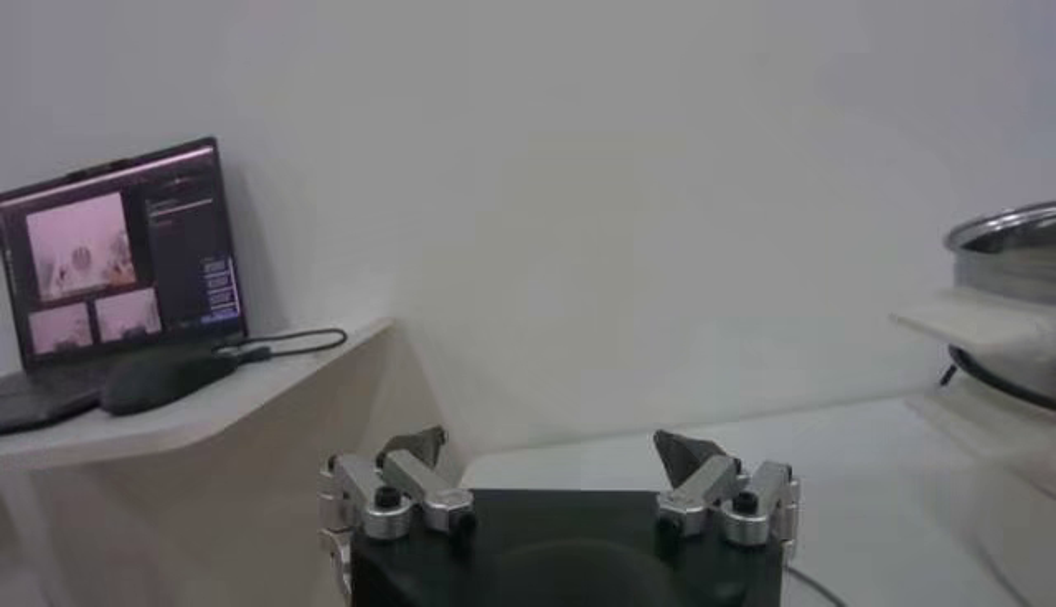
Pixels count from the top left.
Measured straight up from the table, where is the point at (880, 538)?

0.000 m

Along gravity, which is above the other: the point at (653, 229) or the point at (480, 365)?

The point at (653, 229)

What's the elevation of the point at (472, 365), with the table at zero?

0.115 m

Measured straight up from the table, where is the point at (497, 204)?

0.301 m

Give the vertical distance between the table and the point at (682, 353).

0.085 m

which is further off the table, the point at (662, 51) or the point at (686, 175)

The point at (662, 51)

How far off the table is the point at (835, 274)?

0.142 m

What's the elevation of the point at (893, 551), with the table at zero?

0.000 m

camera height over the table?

0.277 m

